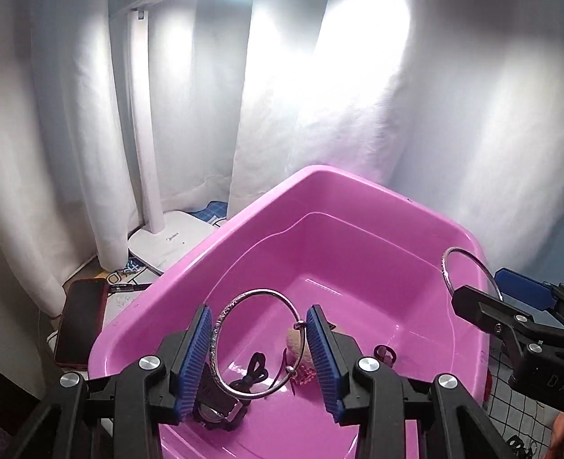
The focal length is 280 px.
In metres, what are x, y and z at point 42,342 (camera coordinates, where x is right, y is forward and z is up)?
(-0.466, 0.349, -0.218)

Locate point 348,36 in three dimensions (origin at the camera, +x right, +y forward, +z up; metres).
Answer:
(0.081, 0.253, 0.221)

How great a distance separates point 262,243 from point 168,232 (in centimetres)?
25.1

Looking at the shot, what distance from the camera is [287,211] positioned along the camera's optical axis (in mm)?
321

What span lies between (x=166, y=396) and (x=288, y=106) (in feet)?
1.370

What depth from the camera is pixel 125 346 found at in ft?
0.482

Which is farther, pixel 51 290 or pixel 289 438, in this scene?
pixel 51 290

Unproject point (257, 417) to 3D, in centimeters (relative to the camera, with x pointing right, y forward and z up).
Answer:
(-2.5, 26.7, -21.9)

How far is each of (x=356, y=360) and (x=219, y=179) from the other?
51.5 cm

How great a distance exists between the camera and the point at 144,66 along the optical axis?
0.289 metres

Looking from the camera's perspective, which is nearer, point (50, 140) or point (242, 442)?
point (242, 442)

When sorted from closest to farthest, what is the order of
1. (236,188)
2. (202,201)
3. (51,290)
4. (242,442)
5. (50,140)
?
(242,442) < (50,140) < (51,290) < (236,188) < (202,201)

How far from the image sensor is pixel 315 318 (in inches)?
4.20

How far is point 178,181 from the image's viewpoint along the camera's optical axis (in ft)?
1.499

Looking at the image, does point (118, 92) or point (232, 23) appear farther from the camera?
point (232, 23)

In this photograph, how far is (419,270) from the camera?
1.127 ft

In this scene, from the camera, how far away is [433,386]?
6.4 cm

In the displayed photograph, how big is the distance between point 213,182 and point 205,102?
6.76 inches

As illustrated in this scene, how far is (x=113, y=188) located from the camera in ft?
1.074

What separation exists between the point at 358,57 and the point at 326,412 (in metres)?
0.417

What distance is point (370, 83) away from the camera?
0.871ft

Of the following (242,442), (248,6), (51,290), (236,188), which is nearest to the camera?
(242,442)

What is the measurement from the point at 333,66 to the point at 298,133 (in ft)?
0.347
